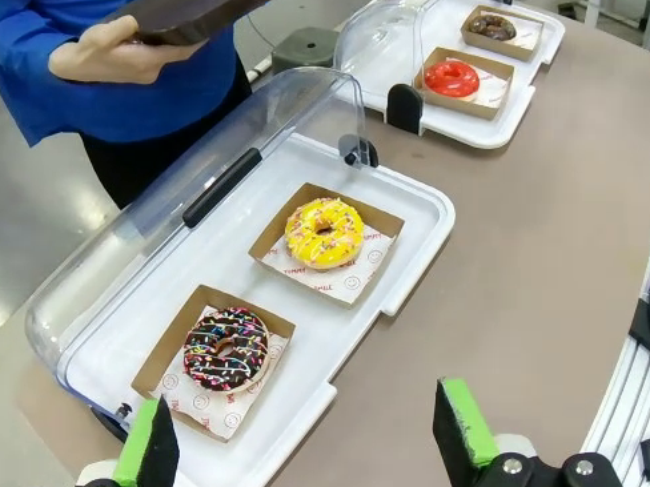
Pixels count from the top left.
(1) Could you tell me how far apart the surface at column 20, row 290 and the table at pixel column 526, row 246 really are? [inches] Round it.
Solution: 76 in
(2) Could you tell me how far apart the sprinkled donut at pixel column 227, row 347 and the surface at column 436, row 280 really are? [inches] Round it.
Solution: 10 in
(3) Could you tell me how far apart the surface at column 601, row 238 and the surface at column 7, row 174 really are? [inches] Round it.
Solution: 104 in
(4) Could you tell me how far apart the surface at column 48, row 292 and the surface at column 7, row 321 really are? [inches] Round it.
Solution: 65 in
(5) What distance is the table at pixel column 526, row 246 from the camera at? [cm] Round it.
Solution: 57 cm
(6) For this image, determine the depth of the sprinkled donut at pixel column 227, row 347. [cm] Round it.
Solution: 49 cm
